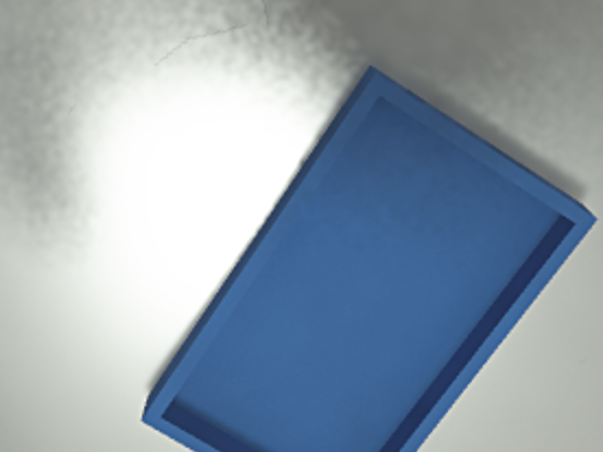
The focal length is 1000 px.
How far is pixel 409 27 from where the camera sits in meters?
0.214

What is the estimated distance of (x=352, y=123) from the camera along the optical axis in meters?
0.207

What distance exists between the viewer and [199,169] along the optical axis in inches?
8.75

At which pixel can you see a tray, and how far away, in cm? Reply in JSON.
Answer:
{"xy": [363, 304], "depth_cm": 22.9}

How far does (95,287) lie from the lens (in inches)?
9.06

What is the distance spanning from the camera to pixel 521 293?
0.219 metres

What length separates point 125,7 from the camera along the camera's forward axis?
212mm

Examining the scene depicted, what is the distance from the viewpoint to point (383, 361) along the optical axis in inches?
9.19
